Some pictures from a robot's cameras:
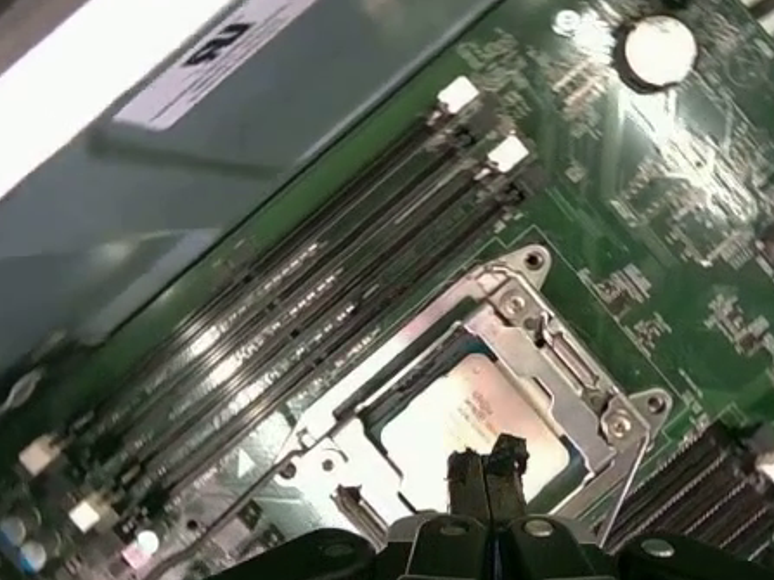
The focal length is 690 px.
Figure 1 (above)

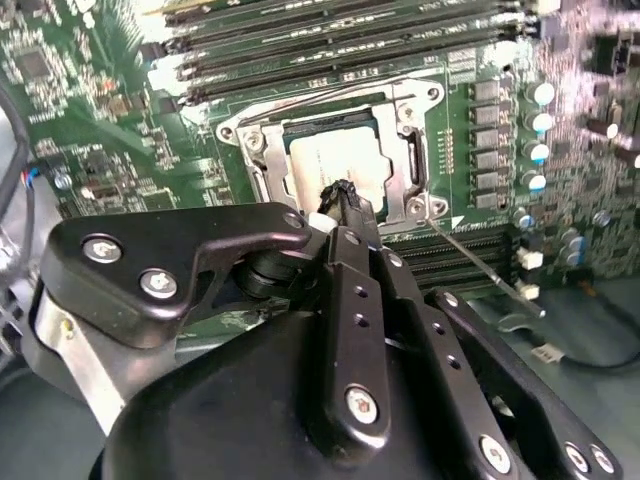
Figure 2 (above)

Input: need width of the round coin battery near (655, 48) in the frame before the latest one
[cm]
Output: About 2.5 centimetres
